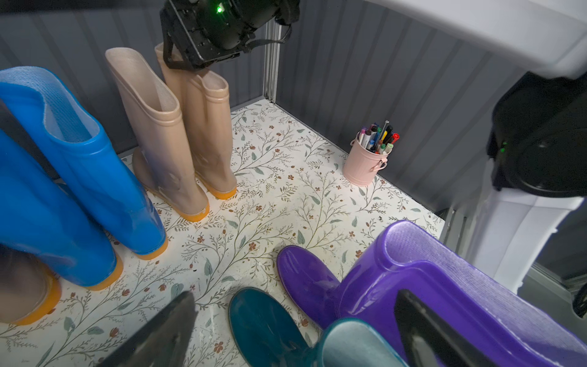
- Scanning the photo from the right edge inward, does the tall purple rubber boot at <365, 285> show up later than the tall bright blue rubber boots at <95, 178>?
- no
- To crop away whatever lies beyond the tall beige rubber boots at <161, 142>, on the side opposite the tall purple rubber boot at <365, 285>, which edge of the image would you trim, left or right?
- left
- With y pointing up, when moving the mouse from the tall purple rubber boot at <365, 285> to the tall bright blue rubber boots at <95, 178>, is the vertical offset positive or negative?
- positive
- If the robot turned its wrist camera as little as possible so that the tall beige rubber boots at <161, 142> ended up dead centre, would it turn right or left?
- left
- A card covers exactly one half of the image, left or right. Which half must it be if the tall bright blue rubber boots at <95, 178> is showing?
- right
